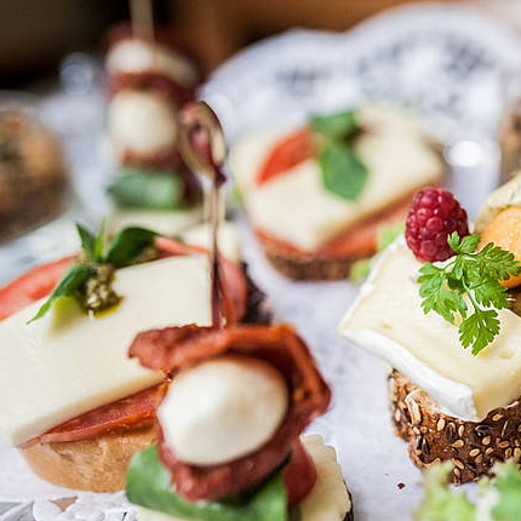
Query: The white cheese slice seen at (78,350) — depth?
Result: 0.345 meters
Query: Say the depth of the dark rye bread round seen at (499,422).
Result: 0.332 meters
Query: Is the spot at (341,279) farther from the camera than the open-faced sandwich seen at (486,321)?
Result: Yes
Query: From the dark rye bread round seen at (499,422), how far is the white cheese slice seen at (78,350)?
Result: 0.095 meters
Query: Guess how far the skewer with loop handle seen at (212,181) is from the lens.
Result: 0.323 meters
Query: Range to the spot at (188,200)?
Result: 0.450 meters
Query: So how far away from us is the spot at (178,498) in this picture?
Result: 0.302 meters
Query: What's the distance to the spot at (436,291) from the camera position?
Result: 0.327 meters
